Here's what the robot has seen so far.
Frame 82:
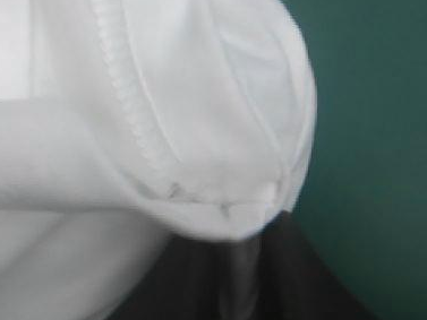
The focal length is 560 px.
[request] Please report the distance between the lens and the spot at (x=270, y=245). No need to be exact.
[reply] 10 cm
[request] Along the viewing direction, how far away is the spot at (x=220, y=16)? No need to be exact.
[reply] 13 cm
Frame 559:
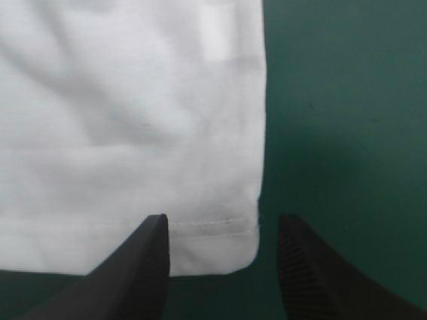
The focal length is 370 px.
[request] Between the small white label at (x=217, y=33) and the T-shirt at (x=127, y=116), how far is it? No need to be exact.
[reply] 5 cm
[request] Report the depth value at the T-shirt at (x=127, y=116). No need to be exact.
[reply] 14 cm
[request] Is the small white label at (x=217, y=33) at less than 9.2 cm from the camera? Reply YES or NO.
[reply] NO
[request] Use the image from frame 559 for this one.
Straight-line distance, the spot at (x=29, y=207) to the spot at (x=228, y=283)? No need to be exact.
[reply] 9 cm
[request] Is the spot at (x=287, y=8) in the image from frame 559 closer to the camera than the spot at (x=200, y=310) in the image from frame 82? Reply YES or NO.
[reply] NO
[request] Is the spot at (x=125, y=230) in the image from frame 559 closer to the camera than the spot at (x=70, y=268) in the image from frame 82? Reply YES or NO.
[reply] NO
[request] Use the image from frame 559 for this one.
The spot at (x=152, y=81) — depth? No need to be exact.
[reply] 14 cm
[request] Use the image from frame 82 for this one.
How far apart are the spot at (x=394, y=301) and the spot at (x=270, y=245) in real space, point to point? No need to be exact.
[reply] 4 cm
